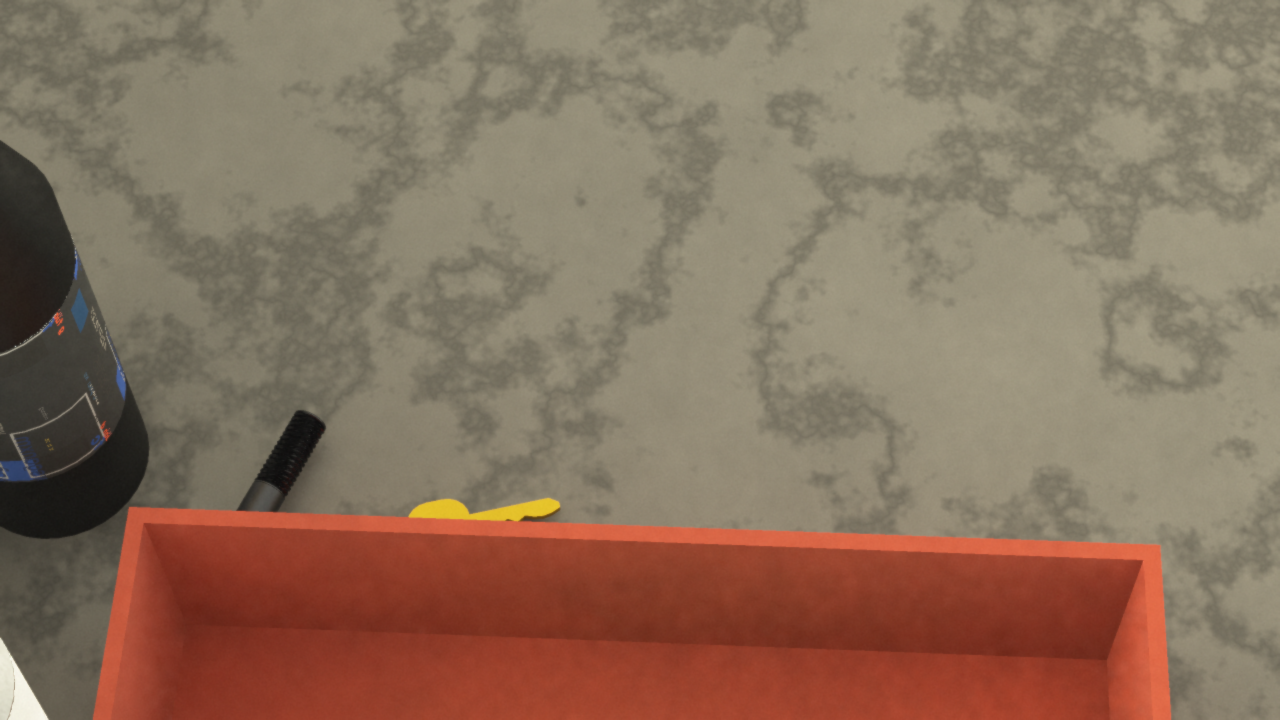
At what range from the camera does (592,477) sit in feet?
2.671

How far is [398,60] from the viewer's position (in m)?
0.901

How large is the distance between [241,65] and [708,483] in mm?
240

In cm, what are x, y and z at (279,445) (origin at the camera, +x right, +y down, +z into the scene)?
(-11.7, 2.8, 80.7)

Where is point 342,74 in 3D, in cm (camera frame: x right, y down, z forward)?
(-10.8, -10.3, 89.9)

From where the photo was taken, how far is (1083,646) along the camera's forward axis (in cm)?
76.7

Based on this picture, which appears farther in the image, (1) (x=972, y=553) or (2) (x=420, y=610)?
(2) (x=420, y=610)

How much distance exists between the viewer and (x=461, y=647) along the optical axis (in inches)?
30.75

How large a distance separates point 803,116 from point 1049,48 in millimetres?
95

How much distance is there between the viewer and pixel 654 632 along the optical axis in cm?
77.4

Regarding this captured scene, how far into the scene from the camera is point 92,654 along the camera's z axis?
0.785m

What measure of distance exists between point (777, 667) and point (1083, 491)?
119 millimetres

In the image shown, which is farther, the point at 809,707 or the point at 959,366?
the point at 959,366

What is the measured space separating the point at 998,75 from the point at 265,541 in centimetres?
32.9

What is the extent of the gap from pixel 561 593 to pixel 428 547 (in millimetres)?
47

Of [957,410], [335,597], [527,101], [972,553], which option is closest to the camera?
[972,553]

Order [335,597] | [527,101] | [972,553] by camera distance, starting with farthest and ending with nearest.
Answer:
[527,101]
[335,597]
[972,553]

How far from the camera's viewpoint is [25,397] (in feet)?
2.397

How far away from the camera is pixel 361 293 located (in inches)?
33.52

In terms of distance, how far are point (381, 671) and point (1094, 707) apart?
0.728 feet

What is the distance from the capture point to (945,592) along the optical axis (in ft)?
2.423

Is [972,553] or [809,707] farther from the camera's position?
[809,707]

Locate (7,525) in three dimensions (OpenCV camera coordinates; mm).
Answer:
(-205, 54, 803)
